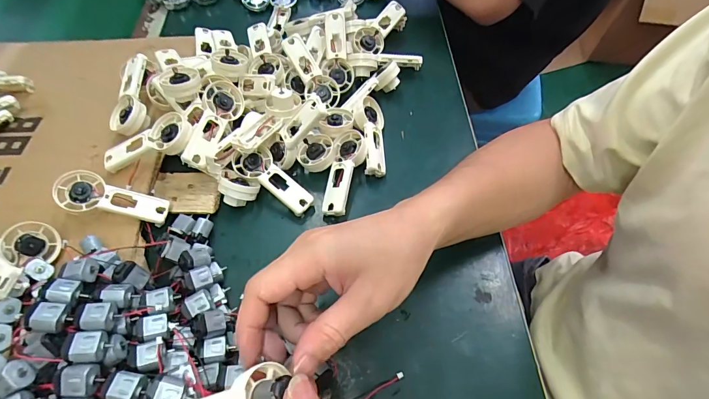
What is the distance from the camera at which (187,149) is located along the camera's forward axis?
0.35 metres

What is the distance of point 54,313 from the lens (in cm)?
24.9

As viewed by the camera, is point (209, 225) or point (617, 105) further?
point (209, 225)

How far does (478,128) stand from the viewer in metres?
0.84

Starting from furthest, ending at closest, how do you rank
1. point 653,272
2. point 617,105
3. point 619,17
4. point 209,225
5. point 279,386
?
point 619,17
point 209,225
point 617,105
point 653,272
point 279,386

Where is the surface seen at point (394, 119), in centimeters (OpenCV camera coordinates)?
(4.5, -9.2, 43.7)

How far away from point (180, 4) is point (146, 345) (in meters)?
0.49

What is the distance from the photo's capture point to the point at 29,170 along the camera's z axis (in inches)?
14.86

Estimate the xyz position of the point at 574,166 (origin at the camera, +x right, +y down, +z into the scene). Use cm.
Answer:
(19.8, -3.0, 34.6)

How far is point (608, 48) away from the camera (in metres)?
1.50

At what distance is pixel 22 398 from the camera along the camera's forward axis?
0.763 ft

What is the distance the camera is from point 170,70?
38.7cm

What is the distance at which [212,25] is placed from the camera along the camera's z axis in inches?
22.61

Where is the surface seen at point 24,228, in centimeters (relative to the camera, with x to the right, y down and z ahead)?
(-27.9, 2.5, 31.0)

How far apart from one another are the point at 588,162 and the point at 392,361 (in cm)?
24.1

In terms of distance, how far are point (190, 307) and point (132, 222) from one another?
114 mm

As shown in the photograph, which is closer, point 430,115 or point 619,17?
point 430,115

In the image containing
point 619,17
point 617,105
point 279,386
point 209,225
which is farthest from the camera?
point 619,17

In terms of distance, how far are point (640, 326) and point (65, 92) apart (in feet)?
2.04

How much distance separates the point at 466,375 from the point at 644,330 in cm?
13.1

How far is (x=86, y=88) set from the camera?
17.44 inches

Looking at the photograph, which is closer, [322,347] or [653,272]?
[322,347]

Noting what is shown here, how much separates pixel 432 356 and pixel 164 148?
1.001ft
